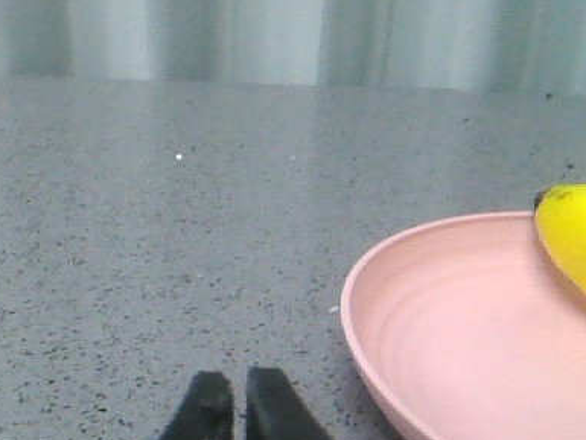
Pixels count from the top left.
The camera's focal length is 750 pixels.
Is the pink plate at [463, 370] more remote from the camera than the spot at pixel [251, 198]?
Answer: Nope.
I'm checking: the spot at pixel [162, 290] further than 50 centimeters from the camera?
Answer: Nope.
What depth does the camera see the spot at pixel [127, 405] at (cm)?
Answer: Close to 23.9 centimeters.
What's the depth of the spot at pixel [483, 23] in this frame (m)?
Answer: Depth: 0.666 meters.
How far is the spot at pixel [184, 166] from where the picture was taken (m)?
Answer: It's roughly 0.456 meters from the lens.
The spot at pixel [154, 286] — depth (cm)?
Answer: 31.4 centimeters, roughly.
